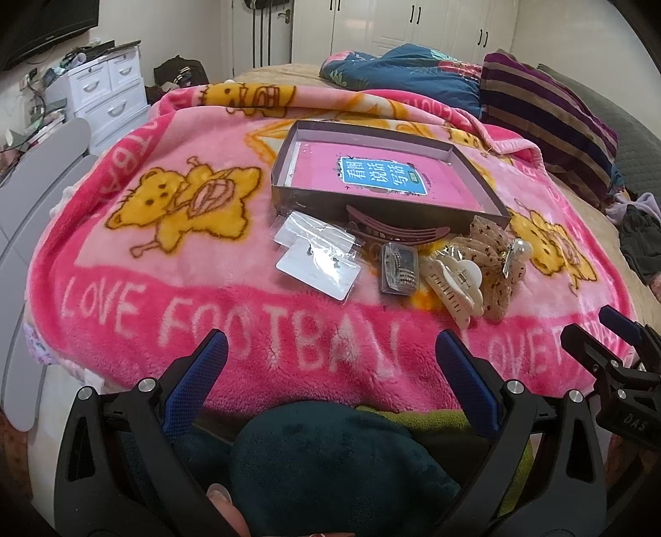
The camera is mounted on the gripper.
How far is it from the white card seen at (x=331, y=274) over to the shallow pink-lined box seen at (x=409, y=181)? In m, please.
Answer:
0.222 metres
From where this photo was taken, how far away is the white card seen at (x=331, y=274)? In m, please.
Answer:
0.215 metres
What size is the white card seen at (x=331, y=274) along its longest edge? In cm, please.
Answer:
6.5 centimetres
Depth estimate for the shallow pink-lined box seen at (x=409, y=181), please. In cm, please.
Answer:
35.2 centimetres
